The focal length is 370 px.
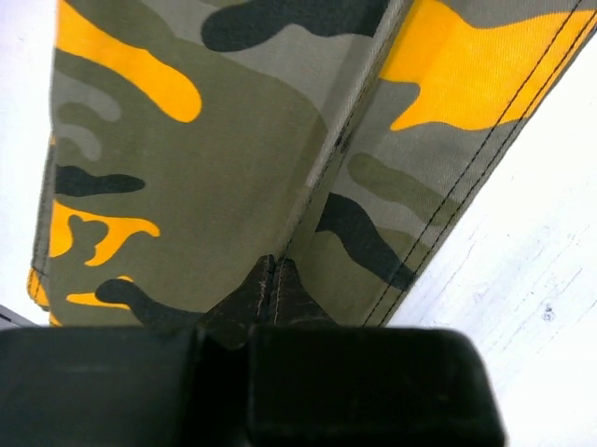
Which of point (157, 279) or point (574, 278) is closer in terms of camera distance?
point (574, 278)

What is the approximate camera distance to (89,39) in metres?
0.148

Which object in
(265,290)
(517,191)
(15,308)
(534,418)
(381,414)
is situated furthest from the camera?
(15,308)

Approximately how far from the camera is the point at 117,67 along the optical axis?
5.95 inches

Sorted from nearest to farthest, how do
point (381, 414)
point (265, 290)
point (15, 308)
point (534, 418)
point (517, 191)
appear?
1. point (381, 414)
2. point (265, 290)
3. point (517, 191)
4. point (534, 418)
5. point (15, 308)

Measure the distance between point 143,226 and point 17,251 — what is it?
0.320 ft

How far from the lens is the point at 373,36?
0.439 feet

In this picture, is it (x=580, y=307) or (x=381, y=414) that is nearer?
(x=381, y=414)

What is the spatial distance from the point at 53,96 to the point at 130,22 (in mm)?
48

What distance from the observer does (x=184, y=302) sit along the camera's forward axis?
0.181 m

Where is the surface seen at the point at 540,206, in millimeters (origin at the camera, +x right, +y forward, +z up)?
(98, 142, 8)

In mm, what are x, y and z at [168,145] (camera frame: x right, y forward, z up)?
(-54, 159, 36)

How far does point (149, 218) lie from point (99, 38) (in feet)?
0.254

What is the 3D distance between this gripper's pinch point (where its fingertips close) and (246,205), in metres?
0.033

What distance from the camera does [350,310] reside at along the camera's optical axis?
0.555ft

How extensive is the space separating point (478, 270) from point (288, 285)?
0.302ft

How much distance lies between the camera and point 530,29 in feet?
0.406

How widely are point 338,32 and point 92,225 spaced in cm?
13.9

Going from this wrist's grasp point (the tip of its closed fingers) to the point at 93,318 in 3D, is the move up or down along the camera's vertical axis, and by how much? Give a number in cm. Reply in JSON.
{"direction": "down", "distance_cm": 3.1}

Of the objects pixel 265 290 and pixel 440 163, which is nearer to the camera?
pixel 265 290

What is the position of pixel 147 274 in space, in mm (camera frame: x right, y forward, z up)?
(-70, 179, -23)

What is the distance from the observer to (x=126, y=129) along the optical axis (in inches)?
6.22

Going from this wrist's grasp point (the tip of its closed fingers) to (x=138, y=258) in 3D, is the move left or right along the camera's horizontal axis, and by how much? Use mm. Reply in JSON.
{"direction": "left", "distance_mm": 69}

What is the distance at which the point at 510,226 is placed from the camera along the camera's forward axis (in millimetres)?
147

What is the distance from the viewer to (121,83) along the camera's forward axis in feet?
0.502

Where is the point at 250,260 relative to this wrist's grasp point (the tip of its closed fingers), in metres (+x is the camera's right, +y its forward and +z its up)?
(-0.014, 0.022, 0.001)

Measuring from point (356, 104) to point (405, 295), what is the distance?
85 mm
